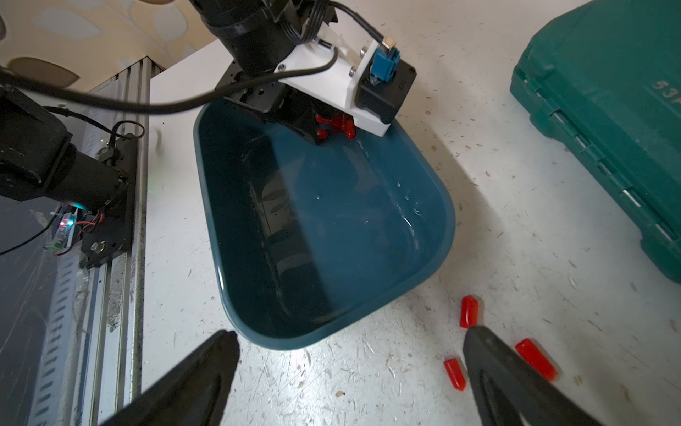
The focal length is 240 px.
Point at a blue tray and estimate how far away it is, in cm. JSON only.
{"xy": [332, 220], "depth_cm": 24.4}
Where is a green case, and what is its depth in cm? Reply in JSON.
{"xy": [597, 80], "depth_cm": 17.2}
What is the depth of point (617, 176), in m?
0.171
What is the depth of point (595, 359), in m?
0.160
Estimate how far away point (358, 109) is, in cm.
18.2
